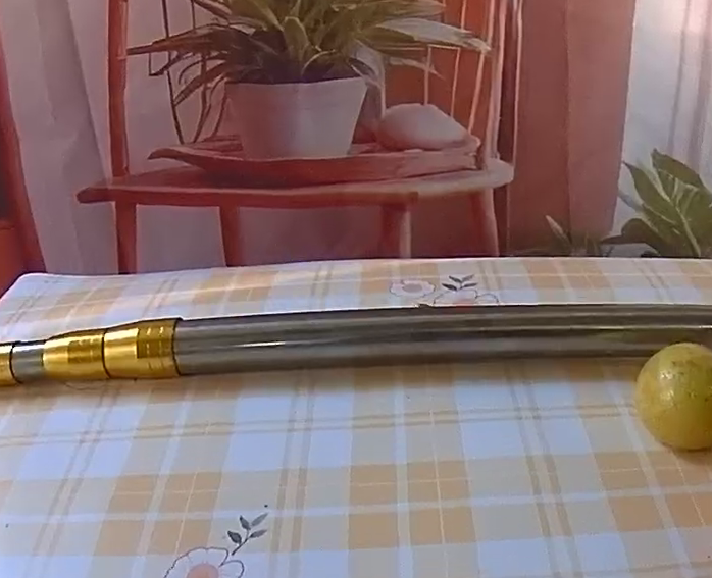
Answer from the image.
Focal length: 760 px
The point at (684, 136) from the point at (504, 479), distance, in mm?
roughly 563mm
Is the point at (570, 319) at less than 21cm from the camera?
no
